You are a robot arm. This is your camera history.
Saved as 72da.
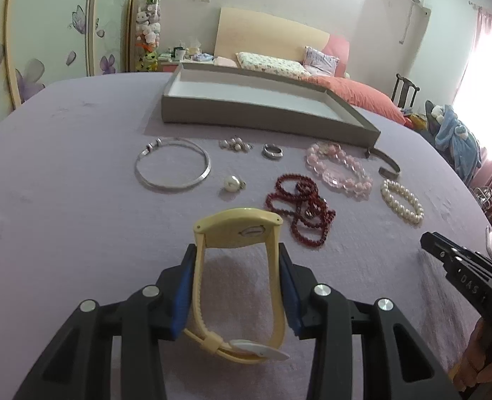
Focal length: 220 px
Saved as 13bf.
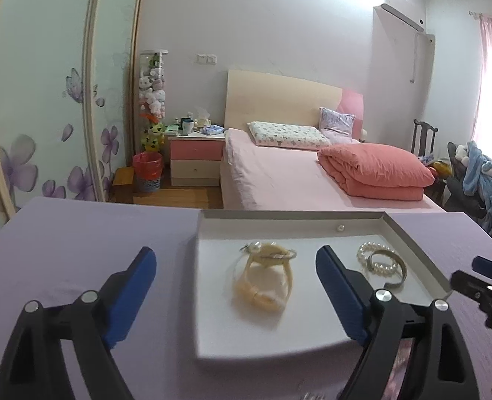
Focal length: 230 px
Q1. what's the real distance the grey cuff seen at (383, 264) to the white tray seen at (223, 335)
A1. 25.3 centimetres

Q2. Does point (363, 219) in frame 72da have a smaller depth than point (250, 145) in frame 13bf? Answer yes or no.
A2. yes

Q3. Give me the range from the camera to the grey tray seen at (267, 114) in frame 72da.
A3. 25.8 centimetres

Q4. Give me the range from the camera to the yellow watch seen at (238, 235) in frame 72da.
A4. 11.7 centimetres

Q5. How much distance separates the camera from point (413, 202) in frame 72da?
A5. 23.7 centimetres

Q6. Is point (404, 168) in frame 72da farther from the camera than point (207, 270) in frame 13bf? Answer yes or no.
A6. yes

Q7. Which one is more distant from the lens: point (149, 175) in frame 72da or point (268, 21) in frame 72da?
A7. point (268, 21) in frame 72da

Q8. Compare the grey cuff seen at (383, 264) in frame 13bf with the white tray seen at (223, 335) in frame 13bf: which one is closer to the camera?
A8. the white tray

